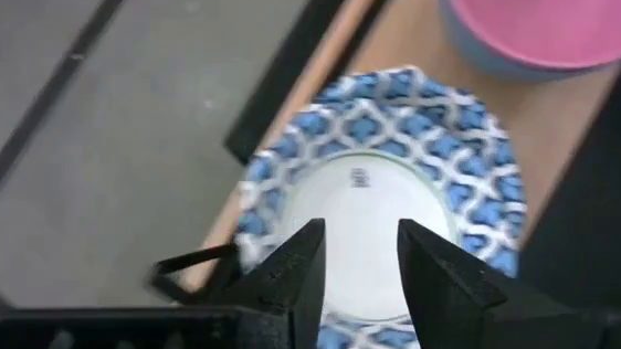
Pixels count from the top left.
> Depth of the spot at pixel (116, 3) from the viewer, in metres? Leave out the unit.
1.39
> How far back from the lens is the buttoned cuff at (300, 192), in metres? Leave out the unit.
buttoned cuff not visible
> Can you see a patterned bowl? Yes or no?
yes
